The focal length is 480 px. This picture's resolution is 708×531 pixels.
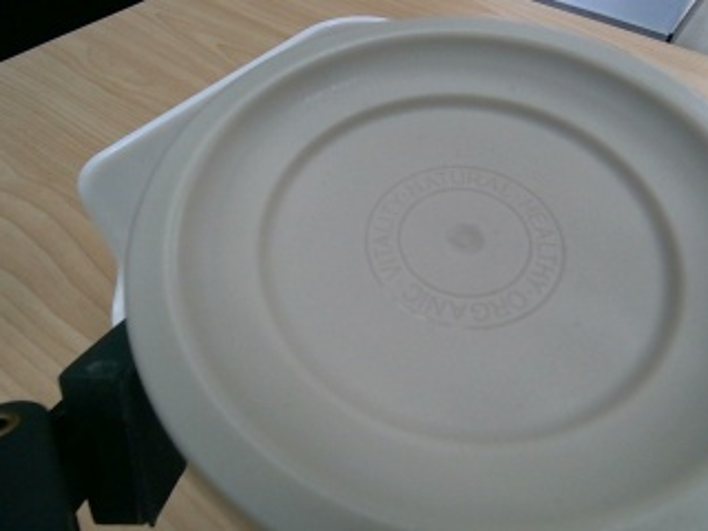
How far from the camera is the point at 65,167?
286mm

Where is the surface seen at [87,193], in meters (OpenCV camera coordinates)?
(-0.075, -0.020, 0.142)

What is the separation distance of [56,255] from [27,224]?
3.1 cm

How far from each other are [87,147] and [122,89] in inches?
2.31

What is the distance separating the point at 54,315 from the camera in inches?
8.81

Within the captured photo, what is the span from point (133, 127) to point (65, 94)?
0.222 ft

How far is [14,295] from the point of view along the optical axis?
232mm

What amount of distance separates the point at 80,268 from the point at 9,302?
1.23 inches

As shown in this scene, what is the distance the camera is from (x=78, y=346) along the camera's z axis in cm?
21.3

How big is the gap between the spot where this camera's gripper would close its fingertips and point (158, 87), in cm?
29.3

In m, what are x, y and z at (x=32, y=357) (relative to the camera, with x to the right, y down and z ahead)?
(-0.134, 0.038, 0.212)

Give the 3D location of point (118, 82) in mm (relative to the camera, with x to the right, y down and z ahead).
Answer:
(-158, -123, 336)

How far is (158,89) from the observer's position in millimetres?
328

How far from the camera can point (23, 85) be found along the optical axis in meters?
0.340

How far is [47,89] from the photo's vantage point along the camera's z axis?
33.6 centimetres

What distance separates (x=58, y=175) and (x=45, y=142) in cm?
3.6

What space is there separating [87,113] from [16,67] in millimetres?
89

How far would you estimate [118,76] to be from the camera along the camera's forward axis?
341 millimetres

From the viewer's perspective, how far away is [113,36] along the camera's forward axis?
1.230ft
